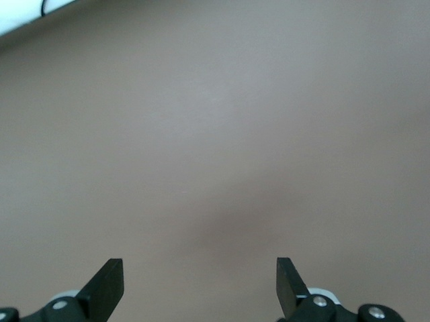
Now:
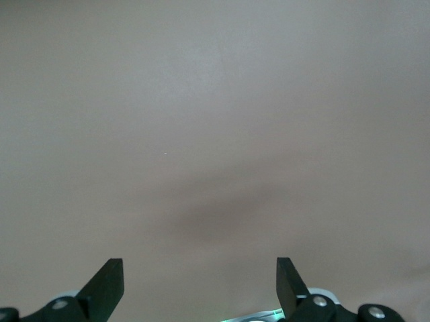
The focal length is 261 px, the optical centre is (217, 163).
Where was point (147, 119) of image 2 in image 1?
[167, 160]
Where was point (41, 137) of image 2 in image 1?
[69, 192]
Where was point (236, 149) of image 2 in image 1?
[261, 178]
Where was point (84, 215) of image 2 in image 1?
hidden
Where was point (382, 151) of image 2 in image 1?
[420, 158]
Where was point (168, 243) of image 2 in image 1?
[203, 285]
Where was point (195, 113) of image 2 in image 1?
[214, 148]
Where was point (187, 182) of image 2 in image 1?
[215, 219]
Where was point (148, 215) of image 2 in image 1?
[180, 257]
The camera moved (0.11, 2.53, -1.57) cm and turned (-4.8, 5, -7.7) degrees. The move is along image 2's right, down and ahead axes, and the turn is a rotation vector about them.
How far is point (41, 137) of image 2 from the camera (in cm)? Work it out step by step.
Same point in image 1: (69, 192)
Lens distortion: small
Without the rotation = (69, 192) rotated by (4.8, -5, 7.7) degrees = (37, 148)
Shift in y = 148 - 137 = 11 px
Pixels from centre = 148 - 163 = -15 px
Depth = (focal length * move down - pixels from centre * move ahead) / shift = (261 * 2.53 - (-15) * (-1.57)) / 11 = (660.33 - 23.55) / 11 = 636.78 / 11 = 57.9 cm
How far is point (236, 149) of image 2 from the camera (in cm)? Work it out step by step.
Same point in image 1: (261, 178)
Lens distortion: small
Without the rotation = (261, 178) rotated by (4.8, -5, 7.7) degrees = (237, 160)
Shift in y = 160 - 149 = 11 px
Pixels from centre = 160 - 163 = -3 px
Depth = (focal length * move down - pixels from centre * move ahead) / shift = (261 * 2.53 - (-3) * (-1.57)) / 11 = (660.33 - 4.71) / 11 = 655.62 / 11 = 59.6 cm
